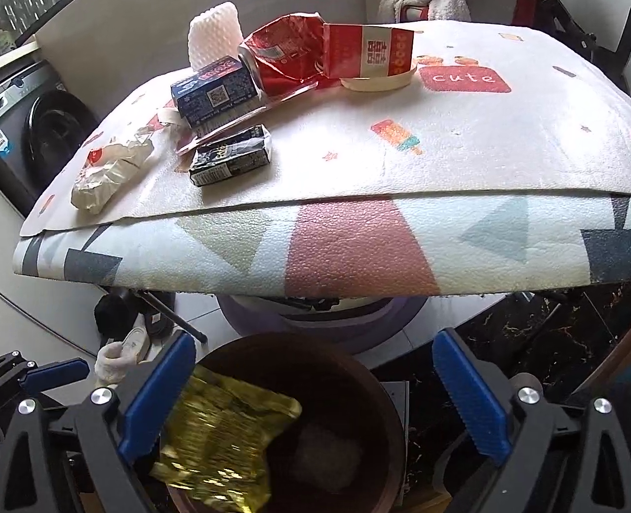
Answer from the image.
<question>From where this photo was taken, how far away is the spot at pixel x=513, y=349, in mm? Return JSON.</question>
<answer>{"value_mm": 529}</answer>
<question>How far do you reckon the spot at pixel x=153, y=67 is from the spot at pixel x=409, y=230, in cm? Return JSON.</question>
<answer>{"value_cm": 130.9}</answer>
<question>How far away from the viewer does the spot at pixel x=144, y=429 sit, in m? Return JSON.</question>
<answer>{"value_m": 0.068}</answer>
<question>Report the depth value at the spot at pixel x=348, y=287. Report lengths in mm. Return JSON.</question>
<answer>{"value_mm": 167}</answer>
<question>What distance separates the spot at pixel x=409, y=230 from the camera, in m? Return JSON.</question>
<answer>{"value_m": 0.165}</answer>
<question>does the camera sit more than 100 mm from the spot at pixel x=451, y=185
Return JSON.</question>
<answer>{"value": true}</answer>
